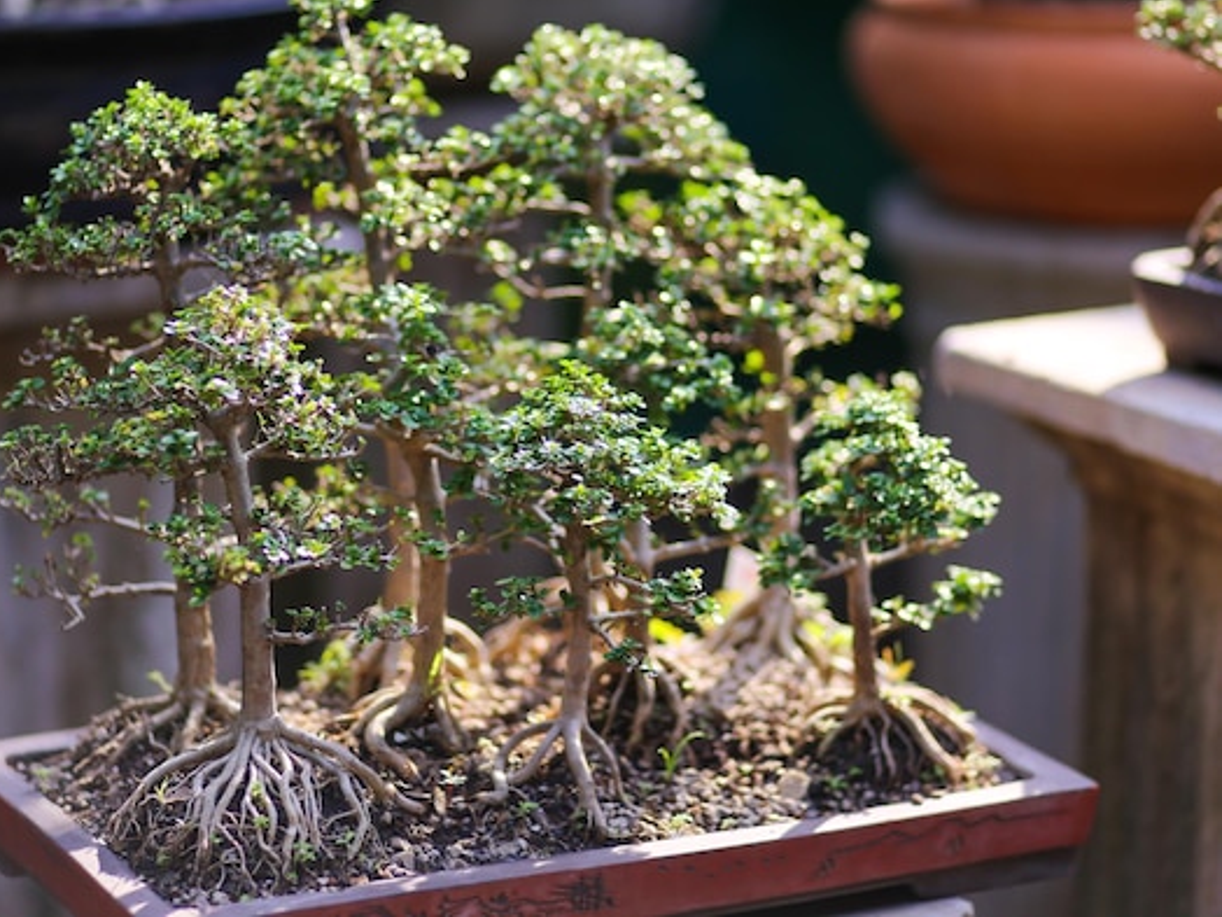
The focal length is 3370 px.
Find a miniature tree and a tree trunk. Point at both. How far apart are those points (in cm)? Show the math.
Miniature tree: at (357, 194), depth ≈ 155.6 cm
Tree trunk: at (430, 575), depth ≈ 151.9 cm
Offset across the image ≈ 17.7 cm
Depth offset = 155.6 - 151.9 = 3.7 cm
Straight-line distance = sqrt(offset across the image^2 + depth offset^2) = sqrt(17.7^2 + 3.7^2) = 18.1 cm
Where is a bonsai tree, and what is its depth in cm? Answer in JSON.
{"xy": [467, 435], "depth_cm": 144.8}
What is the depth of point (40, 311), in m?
2.04
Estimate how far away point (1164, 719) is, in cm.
182.5
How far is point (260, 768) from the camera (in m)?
1.43
